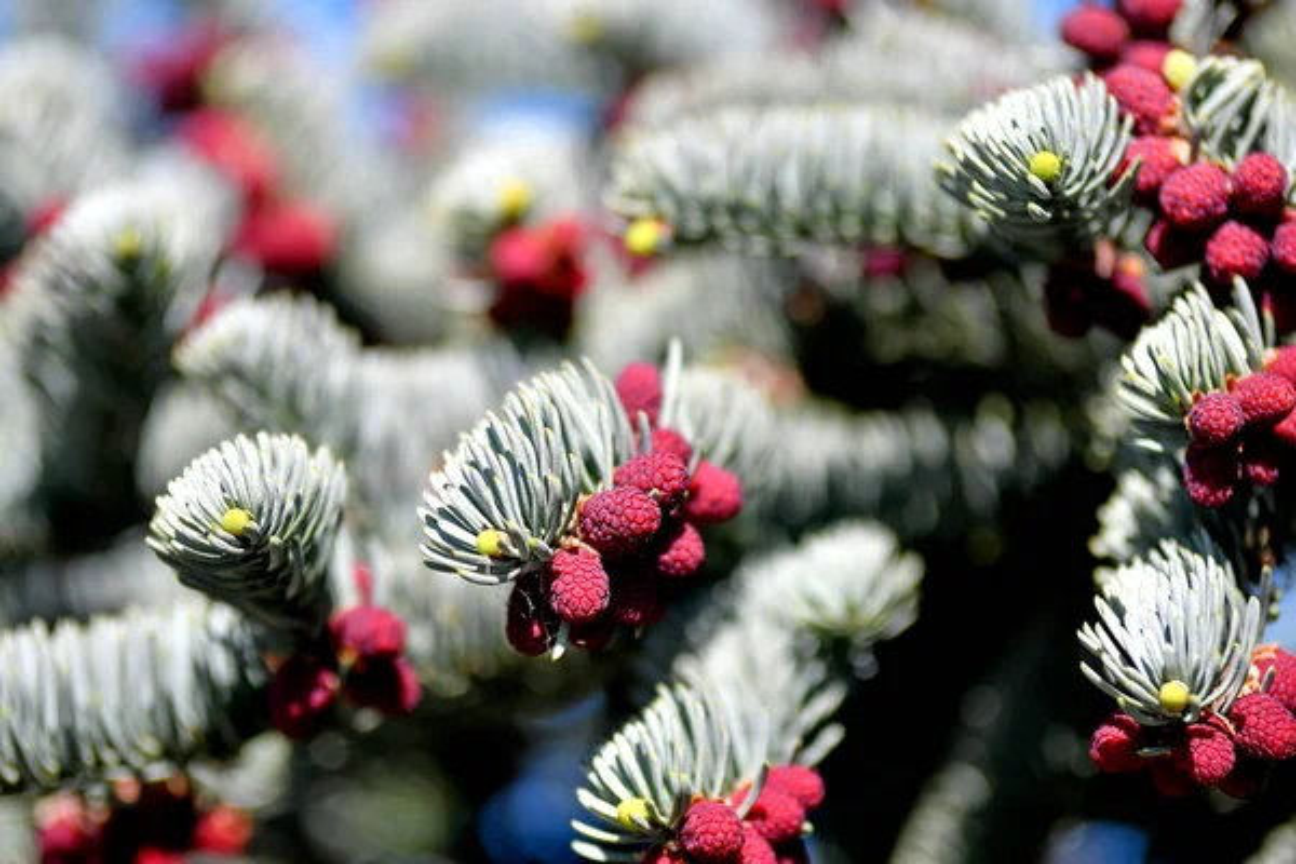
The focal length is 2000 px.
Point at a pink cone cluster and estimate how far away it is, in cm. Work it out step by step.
Position in the image: (625, 538)
Endpoints: (536, 655), (687, 443)
Span in pixels = sqrt((687 - 536)^2 + (655 - 443)^2) = 260 px
Actual span: about 4.2 cm
Depth = focal length * actual span / span in pixels = 2000 * 4.2 / 260 = 32.3 cm
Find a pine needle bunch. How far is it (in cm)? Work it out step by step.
Position in the image: (795, 180)
Endpoints: (614, 171), (977, 219)
Span in pixels = sqrt((977 - 614)^2 + (219 - 171)^2) = 366 px
Actual span: about 7.2 cm
Depth = focal length * actual span / span in pixels = 2000 * 7.2 / 366 = 39.3 cm
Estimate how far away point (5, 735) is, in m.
0.353
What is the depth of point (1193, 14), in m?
0.381
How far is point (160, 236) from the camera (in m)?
0.404
